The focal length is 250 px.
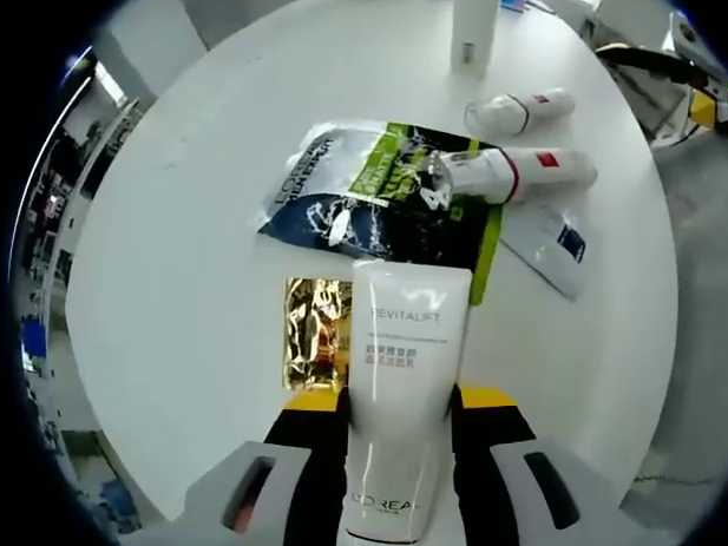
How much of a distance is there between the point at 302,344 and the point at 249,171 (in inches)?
5.86

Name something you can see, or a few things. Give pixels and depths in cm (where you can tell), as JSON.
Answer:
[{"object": "dark sachets", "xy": [379, 197], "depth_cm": 14.8}, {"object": "round white table", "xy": [190, 227], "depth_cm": 18.2}, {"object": "gold sachet", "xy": [316, 333], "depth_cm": 13.5}, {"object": "blue square", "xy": [570, 242], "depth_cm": 12.0}, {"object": "tall bottle", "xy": [473, 26]}]

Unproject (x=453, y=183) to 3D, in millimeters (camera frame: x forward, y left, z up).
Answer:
(121, -47, 48)

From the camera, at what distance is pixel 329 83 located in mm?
206

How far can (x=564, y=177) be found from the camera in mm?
109

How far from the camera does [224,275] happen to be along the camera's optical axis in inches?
6.29

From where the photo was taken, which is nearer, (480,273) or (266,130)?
(480,273)

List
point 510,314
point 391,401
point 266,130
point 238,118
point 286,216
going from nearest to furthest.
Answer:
point 391,401 < point 510,314 < point 286,216 < point 266,130 < point 238,118

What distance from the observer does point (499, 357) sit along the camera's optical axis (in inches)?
4.54

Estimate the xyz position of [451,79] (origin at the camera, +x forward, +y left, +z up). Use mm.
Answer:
(183, -80, 195)

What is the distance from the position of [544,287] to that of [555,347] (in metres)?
0.04

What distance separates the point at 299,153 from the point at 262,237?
73mm

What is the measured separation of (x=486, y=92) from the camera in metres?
0.17

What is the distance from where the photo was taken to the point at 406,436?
96 millimetres

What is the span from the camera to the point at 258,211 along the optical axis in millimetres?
164

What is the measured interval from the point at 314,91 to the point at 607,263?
0.994 ft

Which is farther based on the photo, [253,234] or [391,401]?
[253,234]

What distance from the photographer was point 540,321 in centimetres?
11.6
